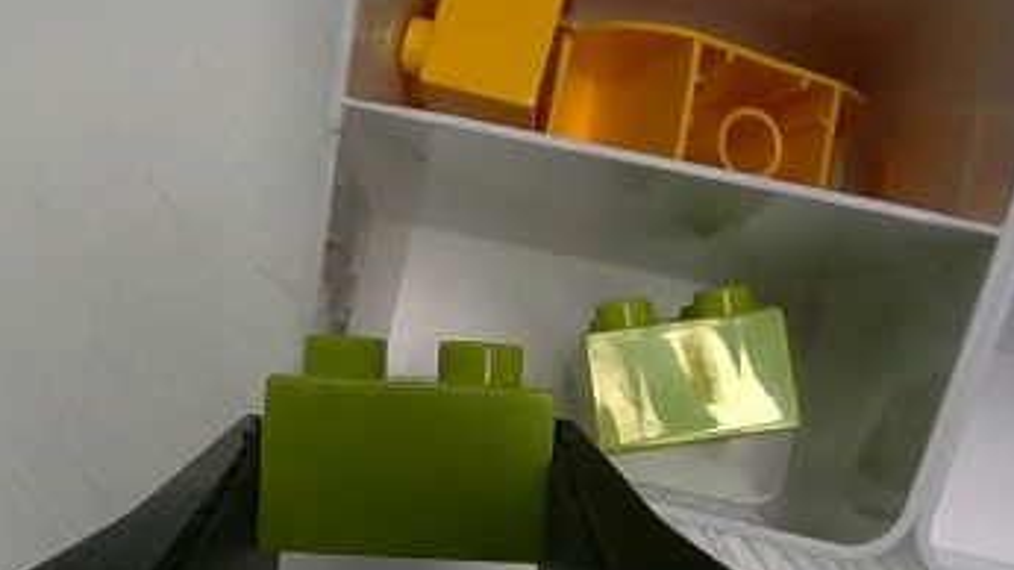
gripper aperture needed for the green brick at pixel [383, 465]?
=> Something like 1.9 cm.
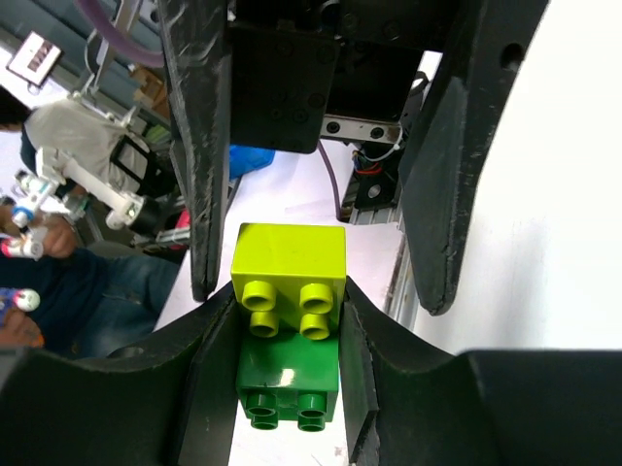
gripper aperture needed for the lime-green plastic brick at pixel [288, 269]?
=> Something like 3.1 cm.
